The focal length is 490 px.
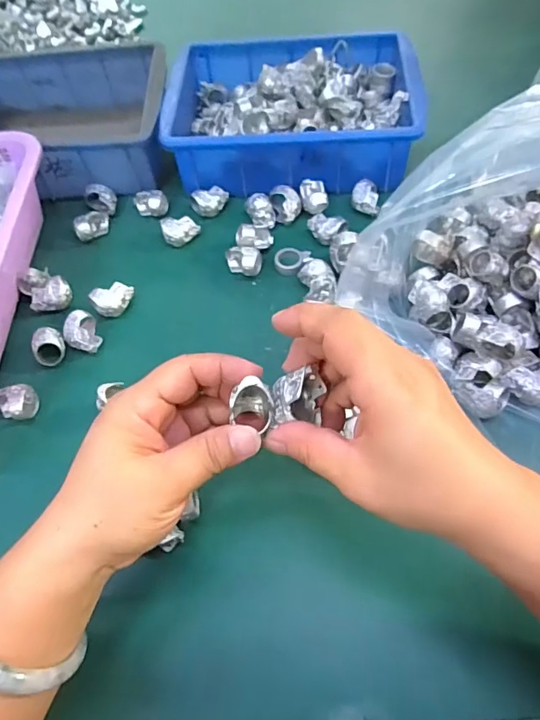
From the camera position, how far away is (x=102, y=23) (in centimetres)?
64.4

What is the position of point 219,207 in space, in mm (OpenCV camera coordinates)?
(-50, -150, 477)

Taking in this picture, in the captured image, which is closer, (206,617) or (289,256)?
(206,617)

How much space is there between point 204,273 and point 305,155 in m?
0.145

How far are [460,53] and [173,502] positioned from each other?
34.72 inches

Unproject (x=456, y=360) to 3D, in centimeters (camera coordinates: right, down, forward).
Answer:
(13.9, 0.0, 36.0)

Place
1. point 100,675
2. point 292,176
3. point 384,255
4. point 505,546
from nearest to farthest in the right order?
point 505,546, point 100,675, point 384,255, point 292,176

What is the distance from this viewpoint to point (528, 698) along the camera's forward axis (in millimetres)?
262

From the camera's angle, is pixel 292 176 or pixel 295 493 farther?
pixel 292 176

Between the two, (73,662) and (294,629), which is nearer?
(73,662)

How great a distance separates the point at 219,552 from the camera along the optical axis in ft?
1.061

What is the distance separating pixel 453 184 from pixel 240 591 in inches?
13.43

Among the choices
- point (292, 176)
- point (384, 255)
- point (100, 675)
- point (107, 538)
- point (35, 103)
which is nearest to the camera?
point (107, 538)

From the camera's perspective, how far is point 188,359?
0.806 feet

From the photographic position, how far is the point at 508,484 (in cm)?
20.9

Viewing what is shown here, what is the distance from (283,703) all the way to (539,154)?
40.7 cm

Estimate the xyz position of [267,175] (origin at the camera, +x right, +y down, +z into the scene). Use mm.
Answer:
(-2, -178, 469)

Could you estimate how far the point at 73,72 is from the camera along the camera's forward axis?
21.97 inches

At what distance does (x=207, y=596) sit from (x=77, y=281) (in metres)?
0.295

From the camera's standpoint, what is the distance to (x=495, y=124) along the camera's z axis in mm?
362

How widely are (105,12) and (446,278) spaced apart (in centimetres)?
60.5

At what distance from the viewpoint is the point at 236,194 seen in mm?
491

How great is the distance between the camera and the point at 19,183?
406 millimetres
